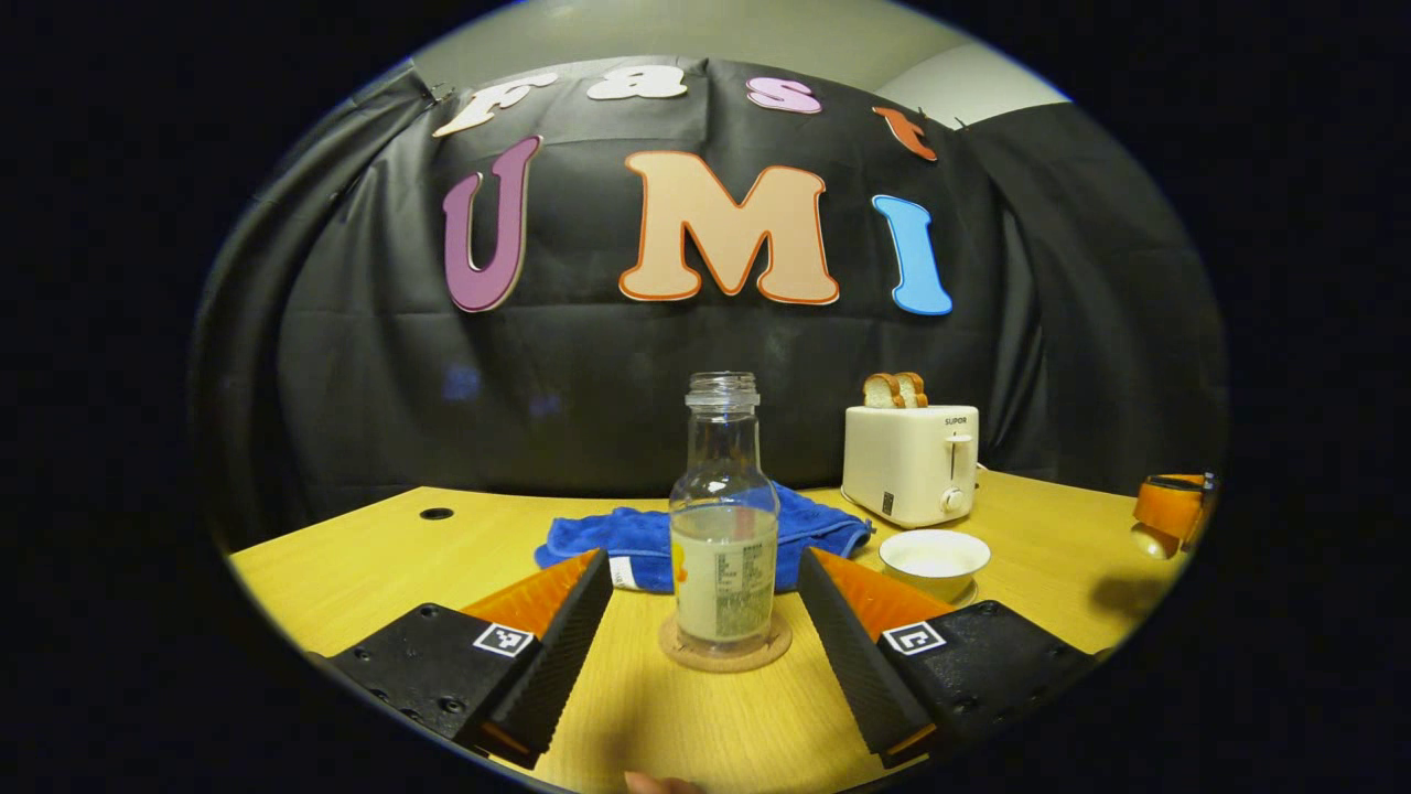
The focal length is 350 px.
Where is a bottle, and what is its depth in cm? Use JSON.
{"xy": [722, 494], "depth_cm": 17.4}
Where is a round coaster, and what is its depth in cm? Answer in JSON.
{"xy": [692, 660], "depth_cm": 17.0}
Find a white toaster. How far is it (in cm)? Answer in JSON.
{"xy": [908, 444], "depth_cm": 35.1}
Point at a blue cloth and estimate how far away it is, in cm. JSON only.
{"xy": [629, 530], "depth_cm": 34.4}
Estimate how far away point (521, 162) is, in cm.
38.4
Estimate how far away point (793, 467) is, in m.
0.55
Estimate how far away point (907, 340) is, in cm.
54.1
